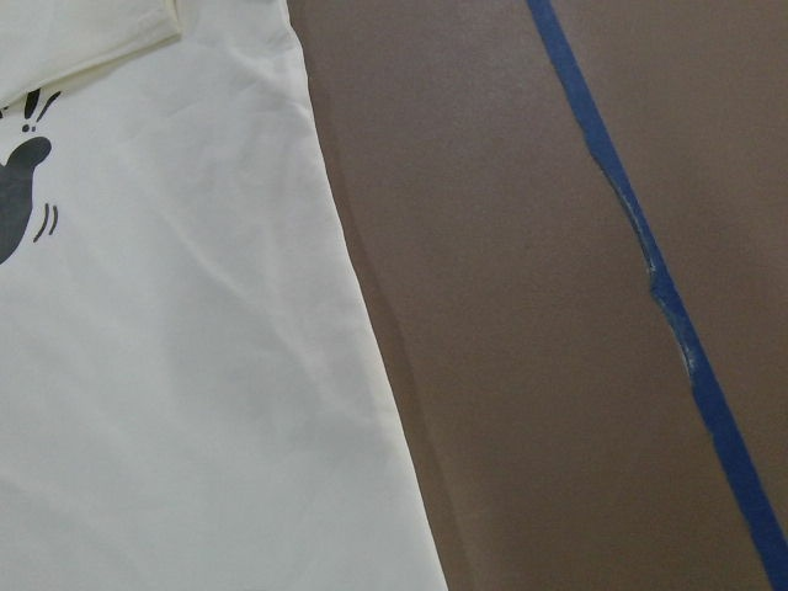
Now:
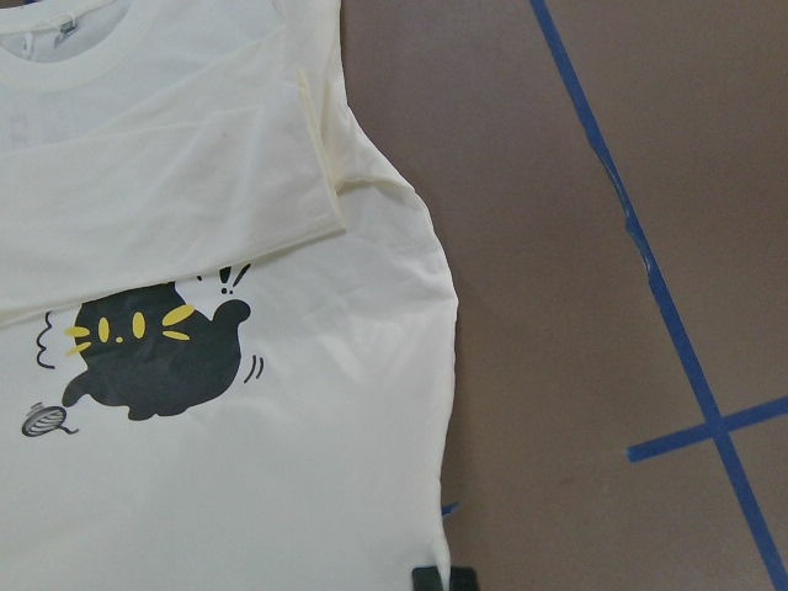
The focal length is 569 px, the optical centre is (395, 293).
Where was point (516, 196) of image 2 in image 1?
[466, 233]
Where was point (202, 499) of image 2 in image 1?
out of view
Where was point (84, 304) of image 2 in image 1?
out of view
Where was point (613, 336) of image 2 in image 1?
[626, 487]
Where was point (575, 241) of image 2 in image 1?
[561, 311]
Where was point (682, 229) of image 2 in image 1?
[753, 297]
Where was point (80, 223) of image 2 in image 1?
out of view
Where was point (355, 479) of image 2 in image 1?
out of view
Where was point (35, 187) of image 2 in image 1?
out of view
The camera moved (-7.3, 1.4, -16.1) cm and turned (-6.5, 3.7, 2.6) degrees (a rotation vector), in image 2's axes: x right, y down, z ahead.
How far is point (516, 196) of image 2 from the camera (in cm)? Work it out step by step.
Match in image 1: (466, 233)
Lens distortion: small
Corrected for the turn = (466, 233) rotated by (6.5, -3.7, -2.6) degrees = (426, 165)
Shift in x = 426 - 516 = -90 px
Pixels from centre = 426 - 395 = 31 px
Depth = (focal length * move right - pixels from centre * move ahead) / shift = (569 * (-7.3) - 31 * (-16.1)) / (-90) = (-4153.7 - (-499.1)) / (-90) = -3654.6 / (-90) = 40.6 cm
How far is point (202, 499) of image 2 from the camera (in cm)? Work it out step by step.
Match in image 1: out of view, so can't triangulate
Estimated depth: about 39.1 cm
